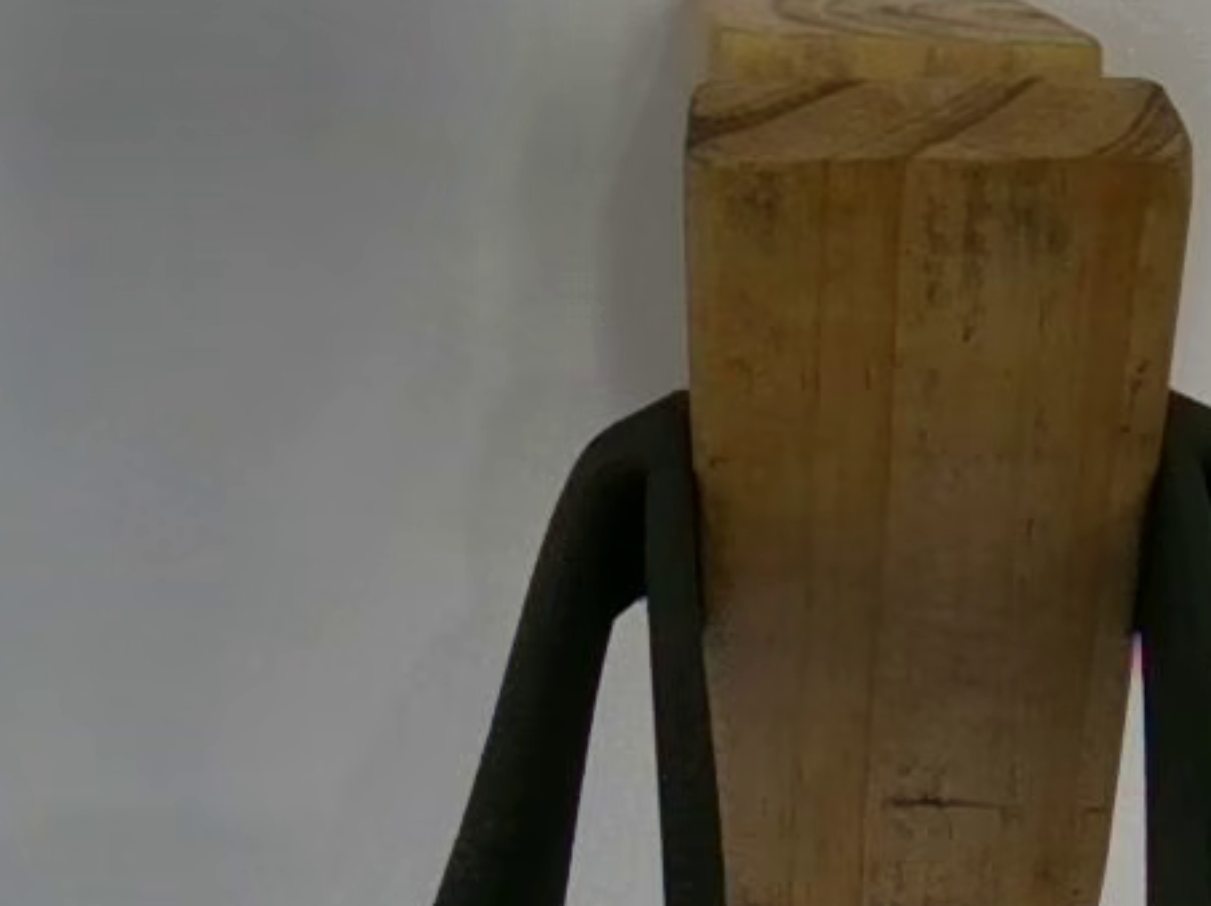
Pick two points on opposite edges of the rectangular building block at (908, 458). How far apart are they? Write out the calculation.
Real span ≈ 3.7 cm
Edges: (694, 455), (1160, 462)
Span in pixels = √((1160 - 694)² + (462 - 455)²) = 466 px
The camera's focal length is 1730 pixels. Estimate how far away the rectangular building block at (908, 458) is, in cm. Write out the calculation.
Depth = focal length × real span / span in pixels = 1730 × 3.7 / 466 = 13.7 cm
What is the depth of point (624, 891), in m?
0.209
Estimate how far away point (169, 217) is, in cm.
17.6
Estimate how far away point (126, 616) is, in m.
0.191
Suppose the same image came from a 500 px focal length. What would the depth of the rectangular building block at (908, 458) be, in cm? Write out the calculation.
Depth = focal length × real span / span in pixels = 500 × 3.7 / 466 = 4.0 cm
